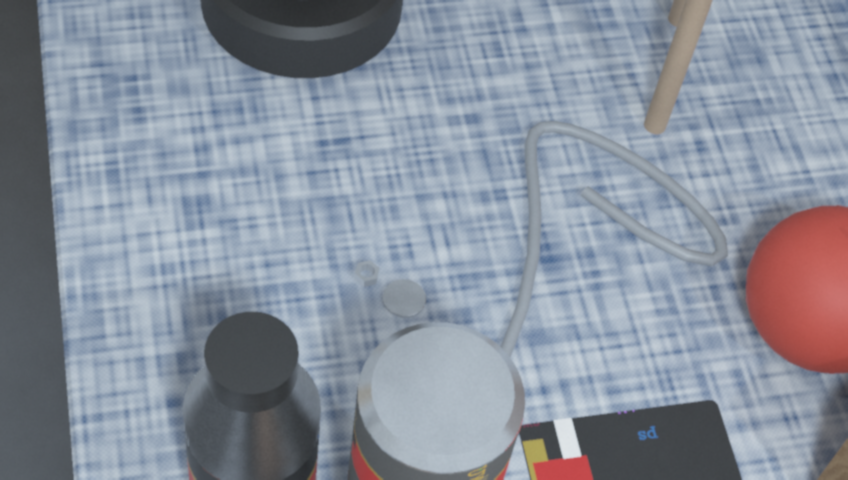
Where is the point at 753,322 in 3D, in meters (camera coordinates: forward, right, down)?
(0.628, 0.138, 0.034)

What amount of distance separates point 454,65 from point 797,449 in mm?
240

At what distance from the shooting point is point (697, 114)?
71.3cm

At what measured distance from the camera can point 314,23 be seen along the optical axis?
0.677 m

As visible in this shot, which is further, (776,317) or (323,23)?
(323,23)

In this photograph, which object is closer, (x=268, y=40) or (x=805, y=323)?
(x=805, y=323)

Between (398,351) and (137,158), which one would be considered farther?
(137,158)

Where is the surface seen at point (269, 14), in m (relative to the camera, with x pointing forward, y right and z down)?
(0.677, -0.070, -0.102)

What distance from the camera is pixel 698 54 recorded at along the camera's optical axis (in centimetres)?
73.4

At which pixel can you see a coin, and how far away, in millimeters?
[404, 298], 640 millimeters

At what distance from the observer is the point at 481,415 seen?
0.465 metres

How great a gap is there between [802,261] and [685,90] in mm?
148

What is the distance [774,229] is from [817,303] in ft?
0.139

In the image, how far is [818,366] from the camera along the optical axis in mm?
612

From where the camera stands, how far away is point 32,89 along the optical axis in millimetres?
1792

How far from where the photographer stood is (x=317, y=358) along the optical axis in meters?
0.623

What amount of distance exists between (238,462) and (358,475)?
0.131 ft

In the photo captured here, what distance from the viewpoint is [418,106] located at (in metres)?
0.701
